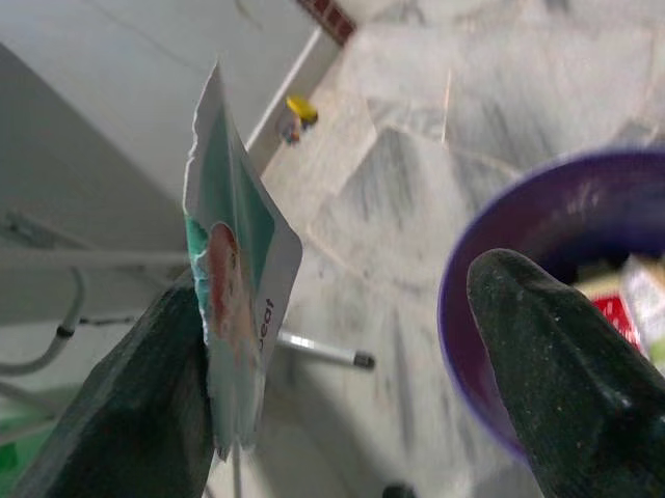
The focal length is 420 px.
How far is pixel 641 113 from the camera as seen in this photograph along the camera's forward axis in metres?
0.65

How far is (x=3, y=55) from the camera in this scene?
2.704 feet

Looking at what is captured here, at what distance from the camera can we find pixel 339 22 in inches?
43.06

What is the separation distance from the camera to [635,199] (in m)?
0.41

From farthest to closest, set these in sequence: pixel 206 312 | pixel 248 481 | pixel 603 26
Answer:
1. pixel 248 481
2. pixel 603 26
3. pixel 206 312

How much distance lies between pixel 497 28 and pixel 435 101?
0.18 meters

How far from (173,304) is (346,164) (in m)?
0.96

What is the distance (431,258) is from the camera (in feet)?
2.63

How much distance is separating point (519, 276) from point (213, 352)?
2.25 inches

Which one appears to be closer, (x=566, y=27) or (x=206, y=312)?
(x=206, y=312)

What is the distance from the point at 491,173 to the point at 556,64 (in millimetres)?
224

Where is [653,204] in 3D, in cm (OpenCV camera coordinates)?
(31.3, -3.8, 41.0)

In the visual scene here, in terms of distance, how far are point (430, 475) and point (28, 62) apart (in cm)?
109.1

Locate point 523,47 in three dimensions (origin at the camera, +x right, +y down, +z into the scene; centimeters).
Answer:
(36.5, -37.9, 80.5)

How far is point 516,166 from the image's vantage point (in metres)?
0.75

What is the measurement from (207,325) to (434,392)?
0.73 metres

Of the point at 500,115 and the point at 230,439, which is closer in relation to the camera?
the point at 230,439

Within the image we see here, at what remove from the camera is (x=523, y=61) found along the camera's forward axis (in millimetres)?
797

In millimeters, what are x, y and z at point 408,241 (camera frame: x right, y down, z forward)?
(151, -4, 842)

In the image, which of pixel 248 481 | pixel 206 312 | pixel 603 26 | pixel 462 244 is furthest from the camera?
pixel 248 481

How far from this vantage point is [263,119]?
3.729 feet

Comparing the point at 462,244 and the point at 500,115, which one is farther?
the point at 500,115

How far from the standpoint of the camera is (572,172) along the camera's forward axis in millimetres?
391
